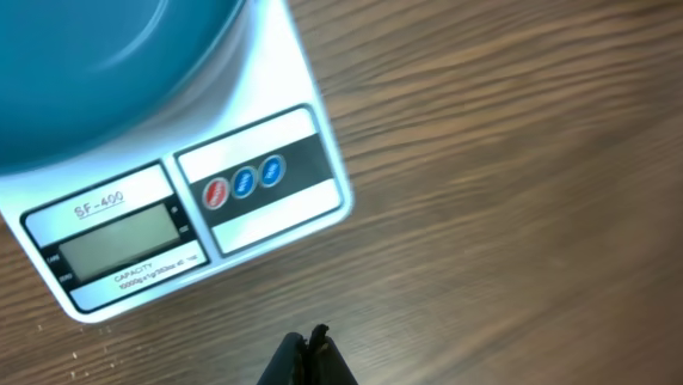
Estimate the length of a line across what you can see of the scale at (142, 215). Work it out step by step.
Real size ≈ 15.4 cm
Edge pixels: (42, 276), (319, 95)
Apparent size = √((319 - 42)² + (276 - 95)²) = 331 px
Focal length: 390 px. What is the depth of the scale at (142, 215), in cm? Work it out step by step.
Distance from the camera = focal length × real size / apparent size = 390 × 15.4 / 331 = 18.1 cm
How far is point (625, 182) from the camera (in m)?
0.239
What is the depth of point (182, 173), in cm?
17.9
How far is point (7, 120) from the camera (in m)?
0.135
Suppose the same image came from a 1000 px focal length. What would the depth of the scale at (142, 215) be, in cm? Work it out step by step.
Distance from the camera = focal length × real size / apparent size = 1000 × 15.4 / 331 = 46.5 cm
